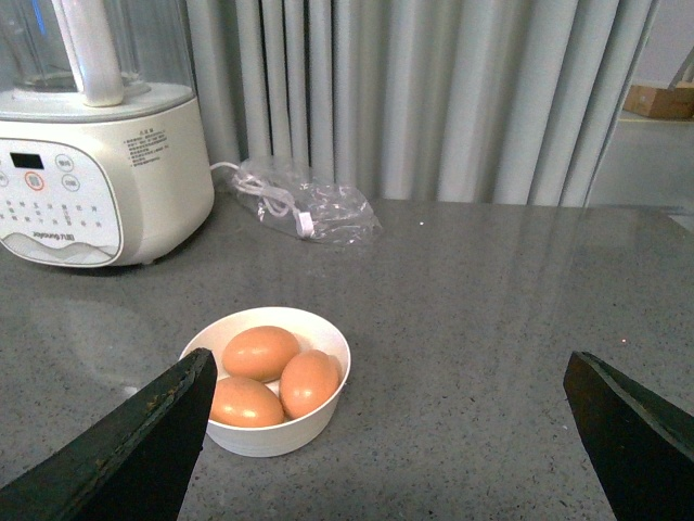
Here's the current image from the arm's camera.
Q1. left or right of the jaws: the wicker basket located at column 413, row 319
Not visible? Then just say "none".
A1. none

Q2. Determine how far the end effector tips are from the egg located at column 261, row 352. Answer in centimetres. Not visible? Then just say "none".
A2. 22.9 centimeters

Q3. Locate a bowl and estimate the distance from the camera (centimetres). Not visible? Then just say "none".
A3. column 328, row 335, 33.3 centimeters

